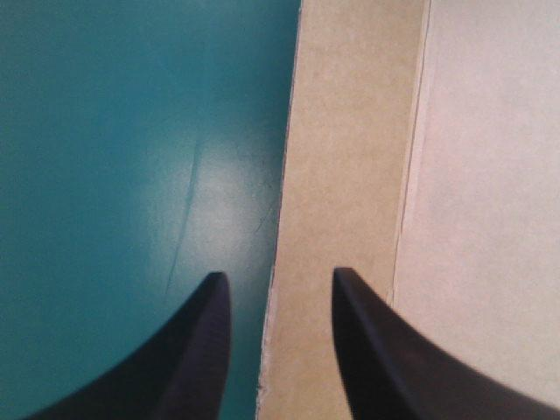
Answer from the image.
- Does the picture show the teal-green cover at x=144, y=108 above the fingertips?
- yes
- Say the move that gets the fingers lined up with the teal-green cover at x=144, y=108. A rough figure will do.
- 9 cm left / 2 cm up
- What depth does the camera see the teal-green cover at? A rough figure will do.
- about 30 cm
